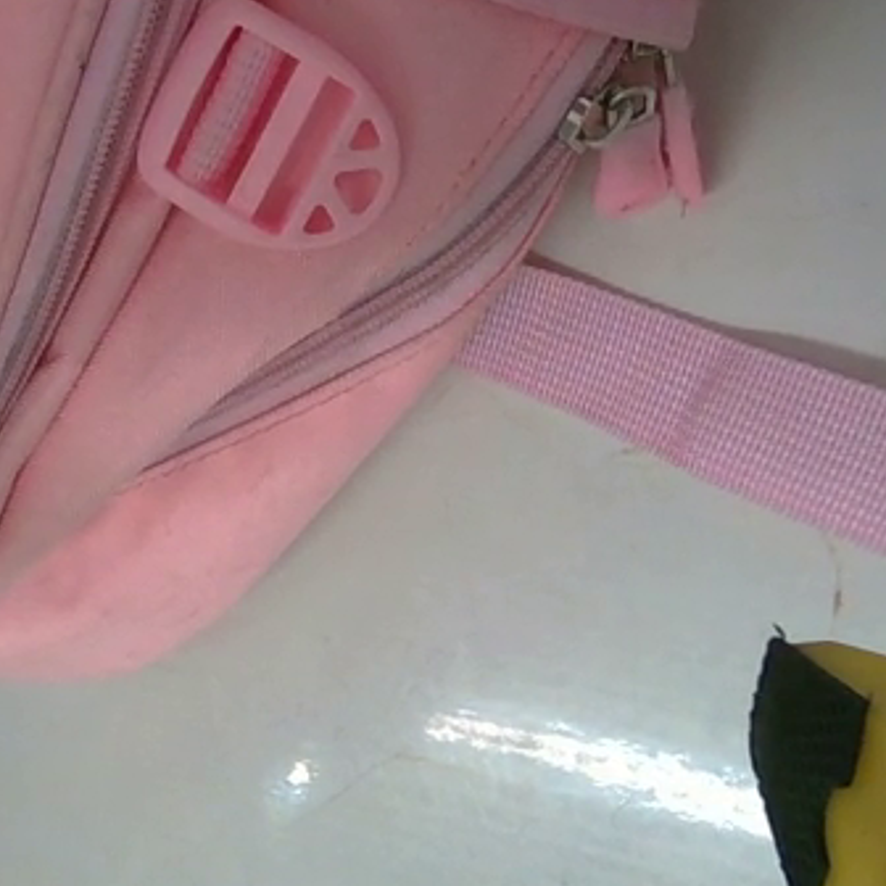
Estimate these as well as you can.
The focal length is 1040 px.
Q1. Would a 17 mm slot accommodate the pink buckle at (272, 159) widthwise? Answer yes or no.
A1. no

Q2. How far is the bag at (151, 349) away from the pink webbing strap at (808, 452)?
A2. ~115 mm

